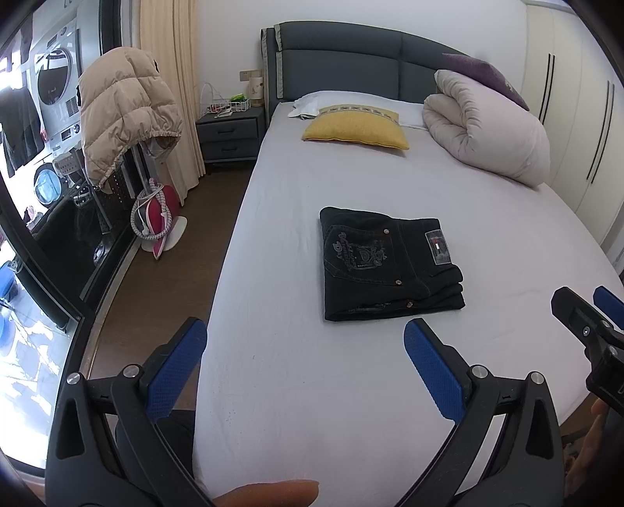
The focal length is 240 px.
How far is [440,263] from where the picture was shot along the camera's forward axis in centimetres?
42.0

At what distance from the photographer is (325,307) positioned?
0.371 meters

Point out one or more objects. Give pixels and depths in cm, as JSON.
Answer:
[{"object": "yellow pillow", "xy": [357, 130], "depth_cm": 86.0}, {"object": "rolled white duvet", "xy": [487, 133], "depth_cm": 72.2}, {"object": "beige puffer jacket", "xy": [121, 113], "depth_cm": 66.7}, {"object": "white bed", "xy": [312, 389], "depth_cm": 29.0}, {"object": "nightstand", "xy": [227, 133], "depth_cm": 152.4}]

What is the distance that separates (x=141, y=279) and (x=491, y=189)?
168.3cm

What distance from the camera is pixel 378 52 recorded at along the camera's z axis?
129.8 cm

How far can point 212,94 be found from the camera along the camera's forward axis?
5.248 ft

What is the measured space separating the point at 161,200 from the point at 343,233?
3.465 feet

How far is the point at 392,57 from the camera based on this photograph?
1310 millimetres

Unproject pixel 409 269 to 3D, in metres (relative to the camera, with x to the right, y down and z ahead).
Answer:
(0.195, 0.032, 0.424)

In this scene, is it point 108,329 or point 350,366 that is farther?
point 108,329

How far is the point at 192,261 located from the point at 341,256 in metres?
0.957

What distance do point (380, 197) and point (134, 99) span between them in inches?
42.86

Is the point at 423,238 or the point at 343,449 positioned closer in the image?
the point at 343,449

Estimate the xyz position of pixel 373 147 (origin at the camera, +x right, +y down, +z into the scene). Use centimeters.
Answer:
(27.7, -43.0, 90.0)

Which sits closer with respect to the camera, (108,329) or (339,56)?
(108,329)

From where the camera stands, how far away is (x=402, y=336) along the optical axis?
0.346m

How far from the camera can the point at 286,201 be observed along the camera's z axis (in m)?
0.599

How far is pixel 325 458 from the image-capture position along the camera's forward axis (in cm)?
22.0
